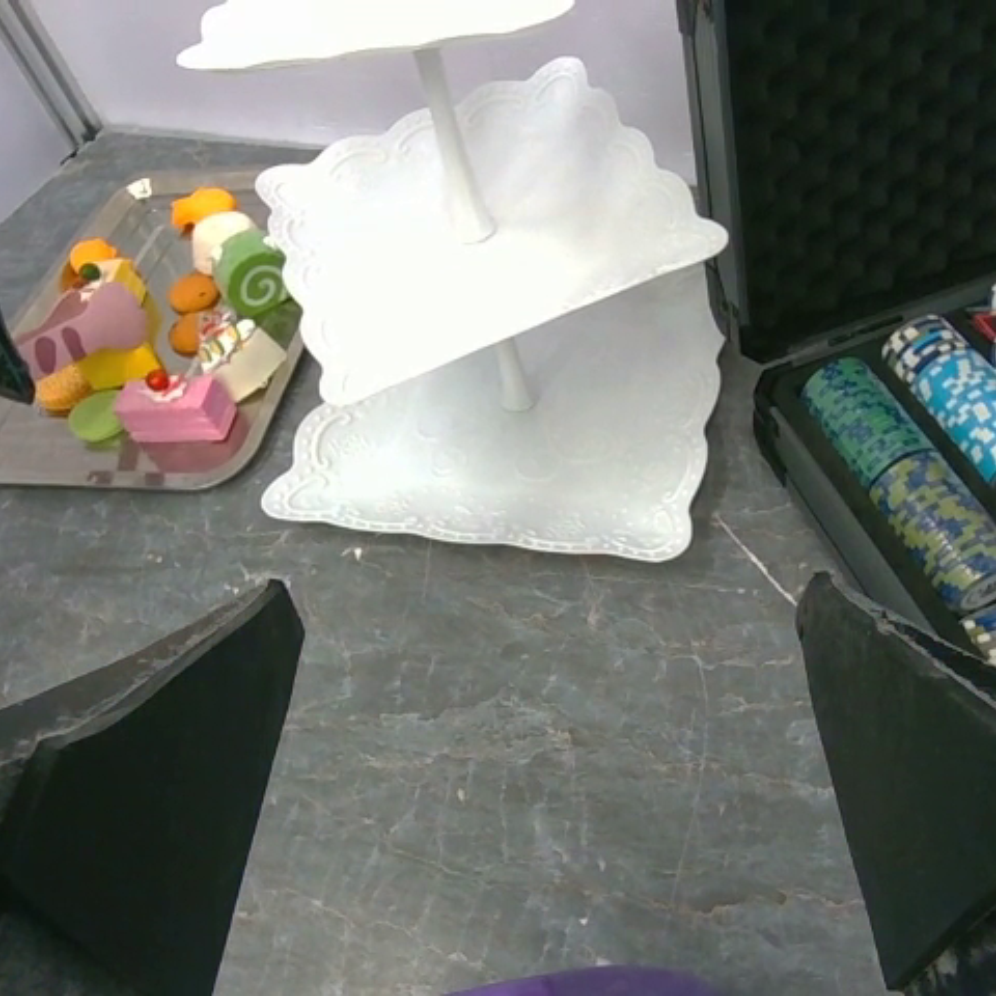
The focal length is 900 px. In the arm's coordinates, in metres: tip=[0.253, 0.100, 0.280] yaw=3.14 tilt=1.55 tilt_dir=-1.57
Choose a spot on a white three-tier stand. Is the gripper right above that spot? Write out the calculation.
White three-tier stand: pixel (490, 233)
Where the gripper would land: (658, 954)
Gap right in the picture ≈ -0.052 m
Gap up in the picture ≈ 0.304 m
Picture right, in the arm's axes = (cos(yaw), sin(yaw)) = (cos(3.14), sin(3.14)) = (-1.000, 0.002)
Picture up, in the arm's axes = (-sin(yaw), cos(yaw)) = (-0.002, -1.000)
Move = gap right * picture right + gap up * picture up = -0.052 * (-1.000, 0.002) + 0.304 * (-0.002, -1.000) = (0.051, -0.304) m
Goal = tip + move = (0.253, 0.100) + (0.051, -0.304) = (0.304, -0.204) m
Distance to move = sqrt(0.051^2 + (-0.304)^2) = 0.308 m
Lined up (within 0.02 m)? 0.308 >= 0.02, so no
